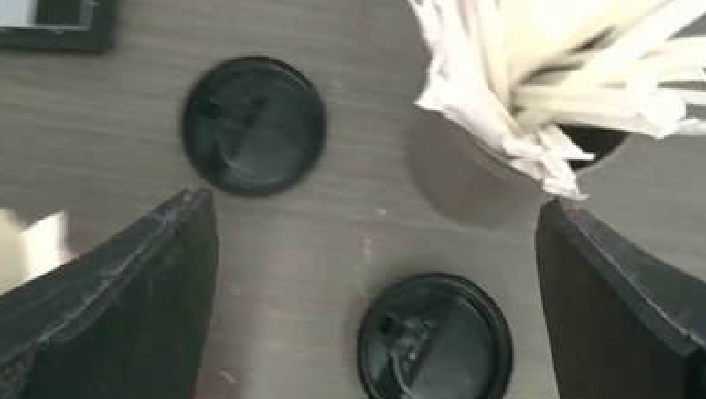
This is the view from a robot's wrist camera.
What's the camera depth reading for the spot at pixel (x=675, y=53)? 33.2 cm from the camera.
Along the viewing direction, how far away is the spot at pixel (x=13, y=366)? 7.3 cm, roughly.
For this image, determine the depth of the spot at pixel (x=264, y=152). Its depth is about 51.5 cm.
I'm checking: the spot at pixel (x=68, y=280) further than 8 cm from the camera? yes
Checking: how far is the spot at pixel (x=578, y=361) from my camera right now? The spot at pixel (x=578, y=361) sits about 11.7 cm away.
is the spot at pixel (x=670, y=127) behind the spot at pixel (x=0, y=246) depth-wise yes
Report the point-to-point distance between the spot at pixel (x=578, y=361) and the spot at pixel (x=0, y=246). About 19.9 cm.
